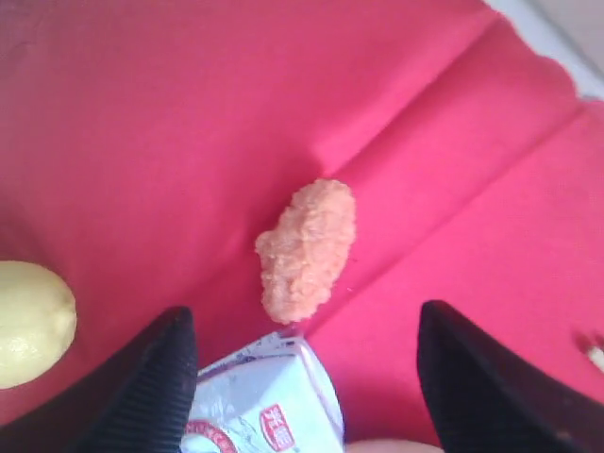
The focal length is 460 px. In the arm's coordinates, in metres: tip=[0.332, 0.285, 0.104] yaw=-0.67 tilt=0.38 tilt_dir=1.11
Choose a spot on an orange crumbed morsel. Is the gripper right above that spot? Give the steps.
Orange crumbed morsel: at (308, 251)
Spot straight below the gripper: (315, 283)
Error right in the picture ≈ -0.004 m
Error up in the picture ≈ 0.015 m
Picture right, in the arm's axes = (cos(yaw), sin(yaw)) = (cos(-0.67), sin(-0.67)) = (0.784, -0.621)
Picture up, in the arm's axes = (-sin(yaw), cos(yaw)) = (0.621, 0.784)
Move = error right * picture right + error up * picture up = -0.004 * (0.784, -0.621) + 0.015 * (0.621, 0.784) = (0.006, 0.014) m
Target = tip + move = (0.332, 0.285) + (0.006, 0.014) = (0.338, 0.299) m
Length of the move = sqrt(0.006^2 + 0.014^2) = 0.015 m
Lined up (within 0.02 m)? 0.015 < 0.02, so yes
